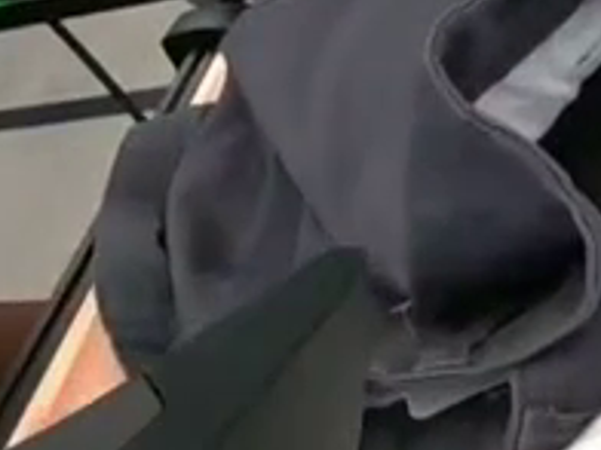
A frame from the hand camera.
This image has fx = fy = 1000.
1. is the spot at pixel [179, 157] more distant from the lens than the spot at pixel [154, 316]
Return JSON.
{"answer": true}
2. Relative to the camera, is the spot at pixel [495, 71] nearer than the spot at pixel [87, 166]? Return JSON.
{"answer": true}
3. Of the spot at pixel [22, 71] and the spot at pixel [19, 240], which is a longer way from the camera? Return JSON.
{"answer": "spot at pixel [22, 71]"}
